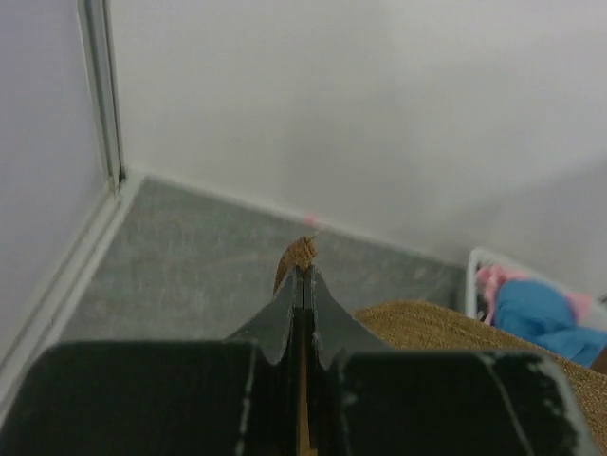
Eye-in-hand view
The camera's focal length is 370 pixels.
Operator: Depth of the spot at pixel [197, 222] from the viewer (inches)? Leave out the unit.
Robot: 28.1
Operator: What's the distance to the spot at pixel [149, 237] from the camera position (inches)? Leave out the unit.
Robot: 26.1
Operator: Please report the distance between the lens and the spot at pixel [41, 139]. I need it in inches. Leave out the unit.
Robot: 19.5
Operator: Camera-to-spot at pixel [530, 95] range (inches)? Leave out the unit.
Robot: 21.8
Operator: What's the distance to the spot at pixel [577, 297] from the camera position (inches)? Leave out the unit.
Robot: 30.0
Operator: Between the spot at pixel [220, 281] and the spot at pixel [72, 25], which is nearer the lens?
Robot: spot at pixel [72, 25]
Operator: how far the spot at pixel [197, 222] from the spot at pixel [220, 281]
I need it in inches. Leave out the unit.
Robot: 5.2
